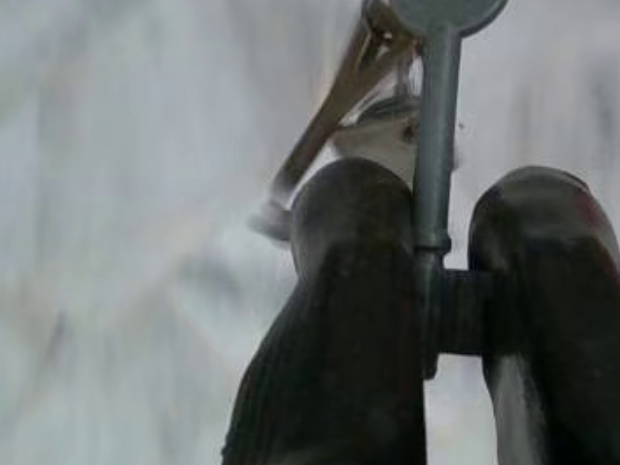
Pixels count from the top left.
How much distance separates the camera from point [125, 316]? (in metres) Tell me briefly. The range from the camera to point [125, 316] is 0.86 metres.
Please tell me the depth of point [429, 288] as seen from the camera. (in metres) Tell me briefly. The estimated depth of point [429, 288] from the camera is 0.09 metres.
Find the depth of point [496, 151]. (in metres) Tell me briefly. The estimated depth of point [496, 151] from the camera is 0.74 metres.
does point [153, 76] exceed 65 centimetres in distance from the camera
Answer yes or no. Yes.
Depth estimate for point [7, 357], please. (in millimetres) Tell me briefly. From where the picture was taken, point [7, 357] is about 904 millimetres away.
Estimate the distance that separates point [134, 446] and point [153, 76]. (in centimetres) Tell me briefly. In the real scene, point [134, 446] and point [153, 76] are separated by 44 centimetres, point to point.
